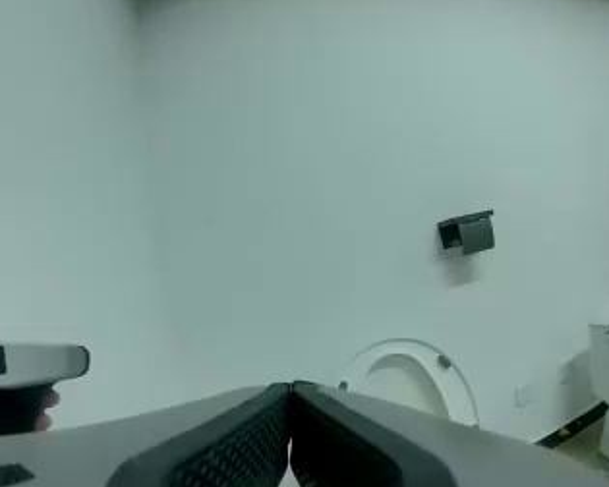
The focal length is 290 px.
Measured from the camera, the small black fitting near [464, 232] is 731 mm away.
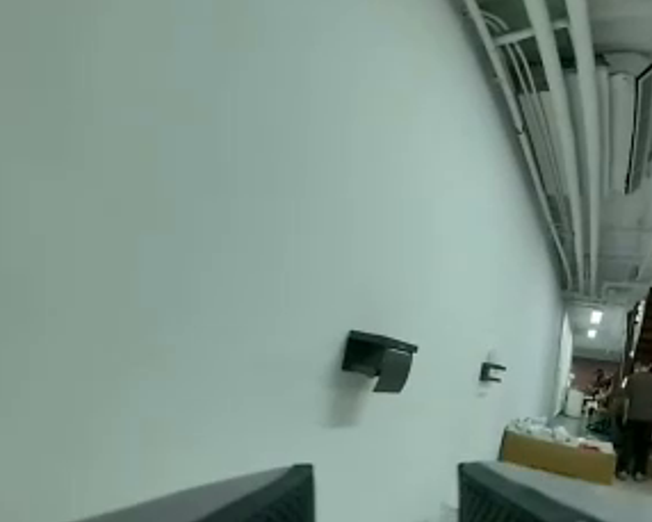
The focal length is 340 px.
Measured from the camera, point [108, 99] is 427 mm away.
